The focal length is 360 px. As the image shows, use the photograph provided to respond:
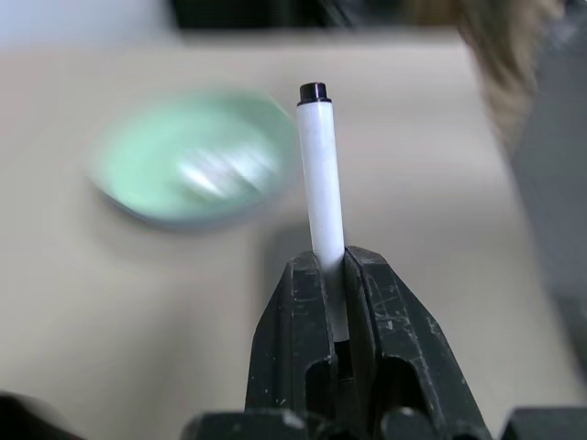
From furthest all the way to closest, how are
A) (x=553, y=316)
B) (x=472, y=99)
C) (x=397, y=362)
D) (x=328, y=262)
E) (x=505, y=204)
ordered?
(x=472, y=99), (x=505, y=204), (x=553, y=316), (x=328, y=262), (x=397, y=362)

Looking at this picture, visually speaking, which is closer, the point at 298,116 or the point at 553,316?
the point at 298,116

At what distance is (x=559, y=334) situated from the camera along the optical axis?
0.252 metres

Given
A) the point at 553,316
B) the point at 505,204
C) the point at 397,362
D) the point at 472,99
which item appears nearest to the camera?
the point at 397,362

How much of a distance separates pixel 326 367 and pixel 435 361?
18 mm

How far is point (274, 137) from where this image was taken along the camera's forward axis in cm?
38.9

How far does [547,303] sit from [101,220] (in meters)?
0.390

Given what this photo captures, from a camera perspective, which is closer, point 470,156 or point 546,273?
point 546,273

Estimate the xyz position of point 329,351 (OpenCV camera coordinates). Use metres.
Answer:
(0.006, 0.022, 0.062)

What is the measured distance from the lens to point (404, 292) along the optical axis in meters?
0.074

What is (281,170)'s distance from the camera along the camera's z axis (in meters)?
0.360

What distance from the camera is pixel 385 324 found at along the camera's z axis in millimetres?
66

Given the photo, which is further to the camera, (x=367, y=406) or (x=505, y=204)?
(x=505, y=204)

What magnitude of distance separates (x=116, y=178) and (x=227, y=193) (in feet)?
0.365

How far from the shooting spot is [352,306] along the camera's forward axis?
78 millimetres

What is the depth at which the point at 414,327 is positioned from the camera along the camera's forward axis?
6.6cm

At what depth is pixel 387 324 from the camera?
66 millimetres

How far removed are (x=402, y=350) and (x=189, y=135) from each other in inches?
15.77

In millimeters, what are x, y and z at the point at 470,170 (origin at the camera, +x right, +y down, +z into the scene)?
(175, -51, 356)

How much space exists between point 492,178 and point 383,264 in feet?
1.045

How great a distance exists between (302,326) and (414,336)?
20 millimetres

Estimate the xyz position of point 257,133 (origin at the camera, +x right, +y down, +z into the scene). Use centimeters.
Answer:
(-4.0, -9.8, 40.2)

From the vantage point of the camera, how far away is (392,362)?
0.061 m
